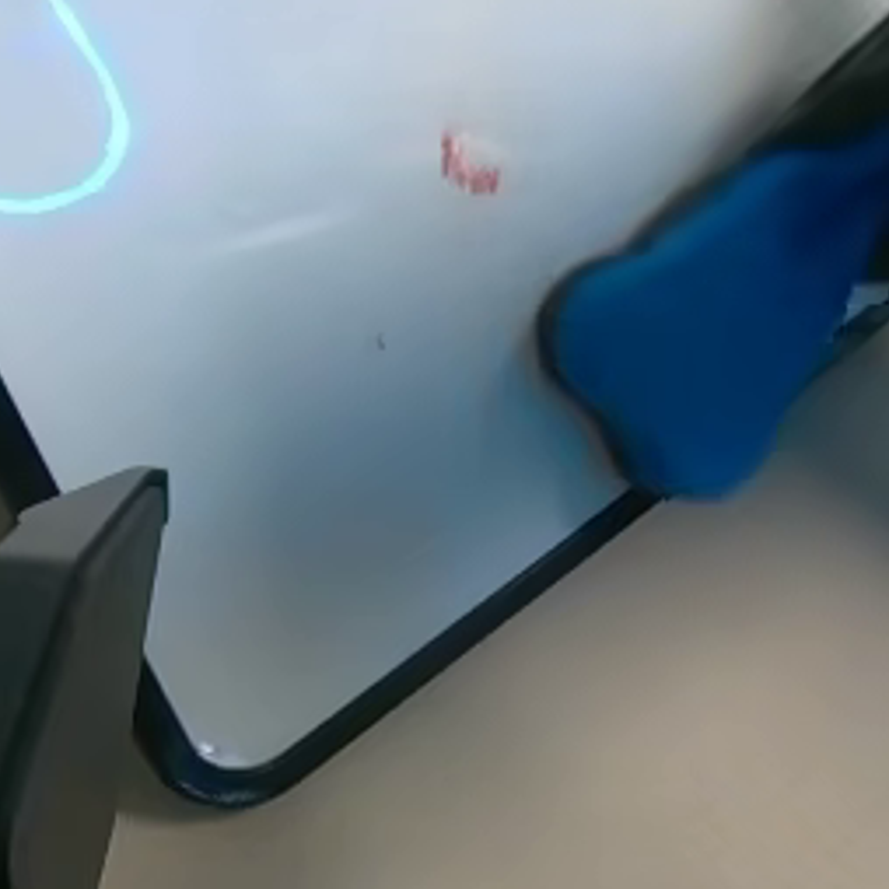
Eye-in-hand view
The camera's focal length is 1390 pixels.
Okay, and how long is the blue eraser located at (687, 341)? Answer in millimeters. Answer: Approx. 58 millimetres
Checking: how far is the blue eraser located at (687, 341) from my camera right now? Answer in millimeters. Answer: Approx. 218 millimetres
